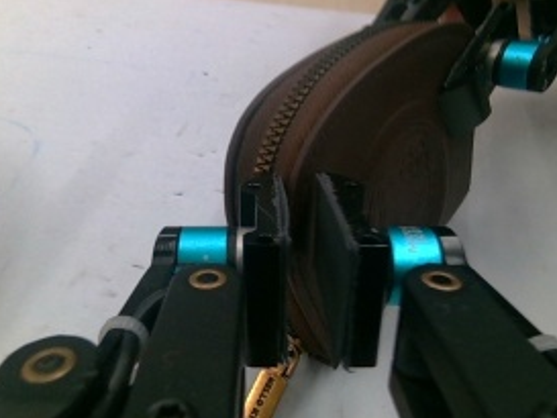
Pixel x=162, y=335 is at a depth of 58 millimetres.
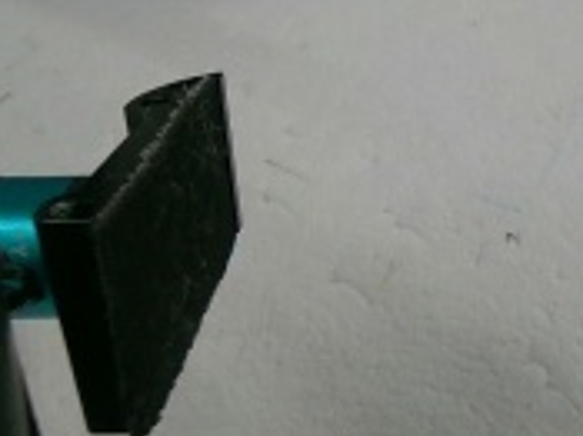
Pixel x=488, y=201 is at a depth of 167 millimetres.
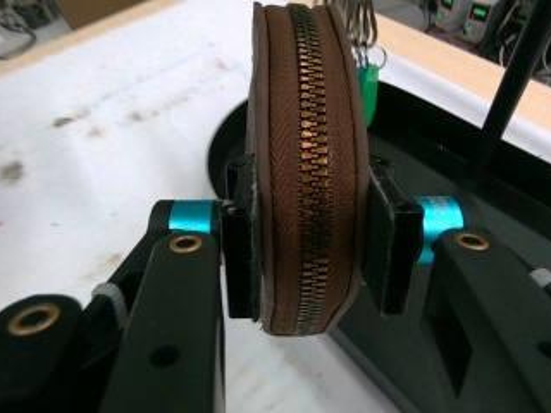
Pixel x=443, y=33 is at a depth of 1625 millimetres.
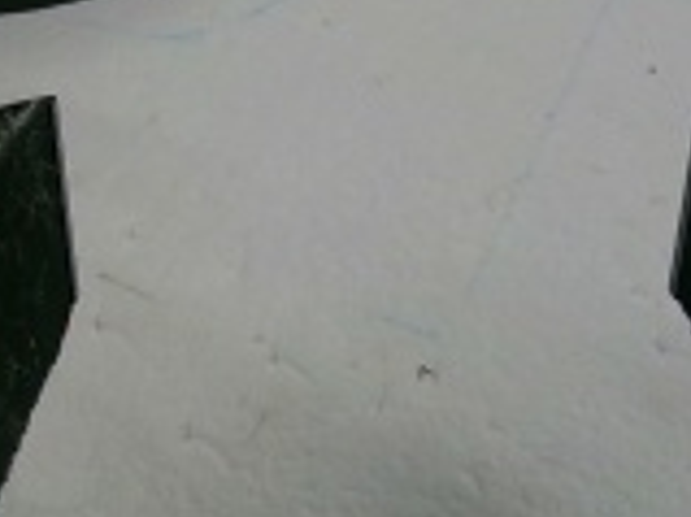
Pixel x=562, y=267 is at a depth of 171 millimetres.
